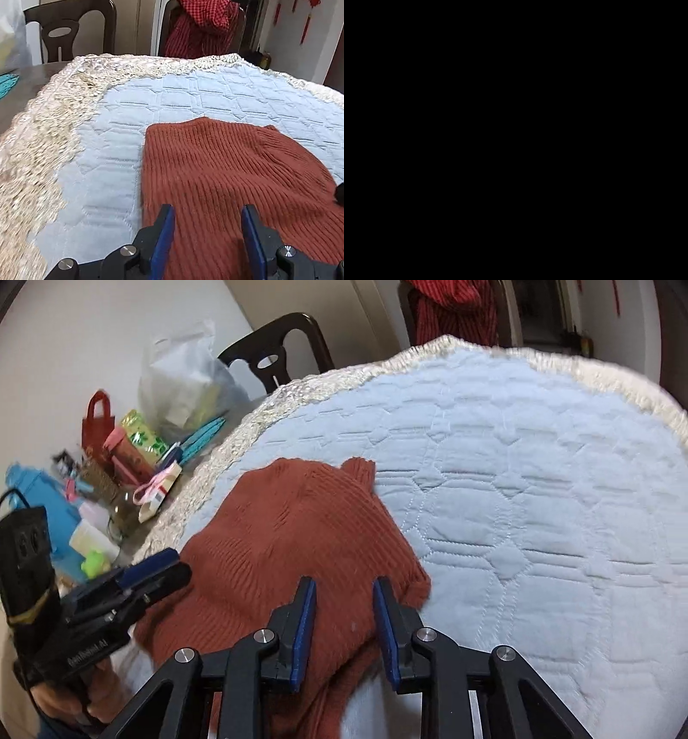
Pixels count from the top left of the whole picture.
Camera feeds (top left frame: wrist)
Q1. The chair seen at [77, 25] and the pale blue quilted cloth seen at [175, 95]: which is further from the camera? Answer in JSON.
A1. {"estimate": "chair"}

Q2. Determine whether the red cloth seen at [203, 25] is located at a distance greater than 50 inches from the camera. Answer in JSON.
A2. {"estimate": false}

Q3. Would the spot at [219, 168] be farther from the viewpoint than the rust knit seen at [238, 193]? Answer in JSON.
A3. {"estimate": true}

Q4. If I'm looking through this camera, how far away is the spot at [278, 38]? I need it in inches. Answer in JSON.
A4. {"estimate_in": 104.7}

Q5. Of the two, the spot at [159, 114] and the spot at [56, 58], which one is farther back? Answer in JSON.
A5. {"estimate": "spot at [56, 58]"}

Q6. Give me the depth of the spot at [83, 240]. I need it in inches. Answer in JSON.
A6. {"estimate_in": 5.7}

